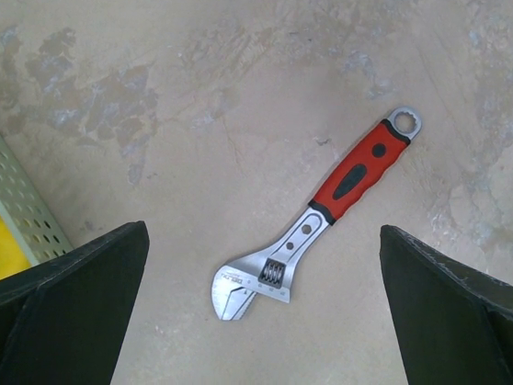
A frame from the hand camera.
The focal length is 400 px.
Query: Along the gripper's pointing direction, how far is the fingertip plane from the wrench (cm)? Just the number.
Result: 12
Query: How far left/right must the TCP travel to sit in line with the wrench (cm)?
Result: 4 to the right
